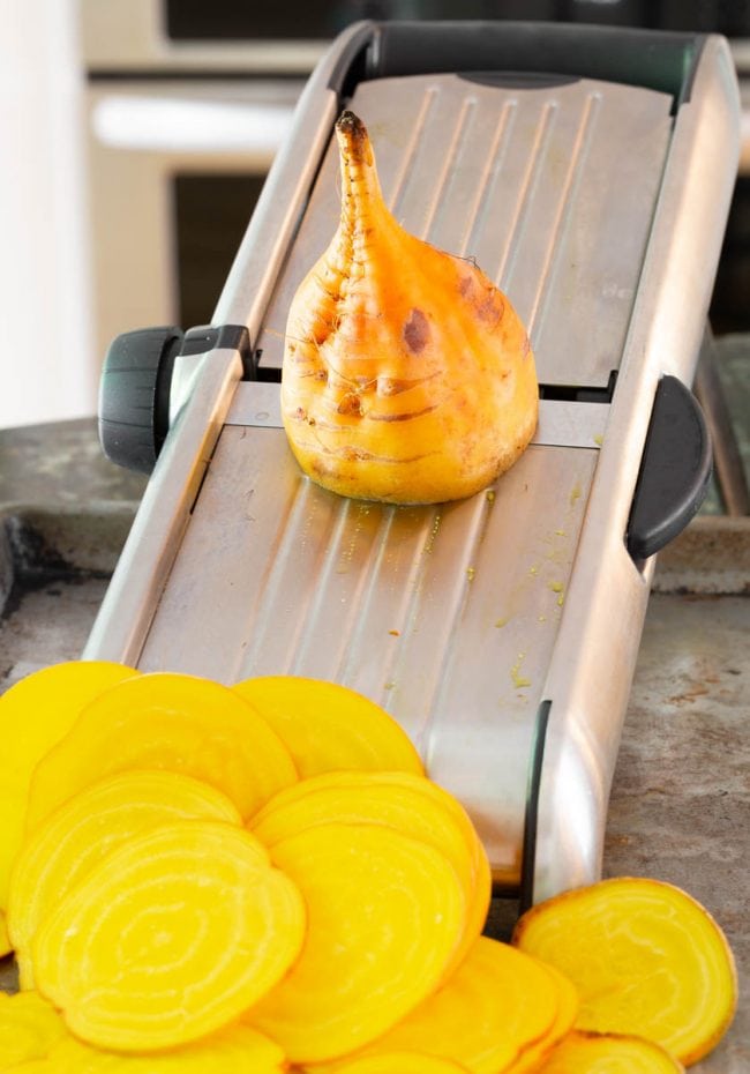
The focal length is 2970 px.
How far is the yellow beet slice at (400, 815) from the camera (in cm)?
65.3
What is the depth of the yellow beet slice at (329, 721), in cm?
67.8
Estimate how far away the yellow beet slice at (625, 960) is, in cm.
65.8
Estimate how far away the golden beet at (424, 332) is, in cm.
71.3
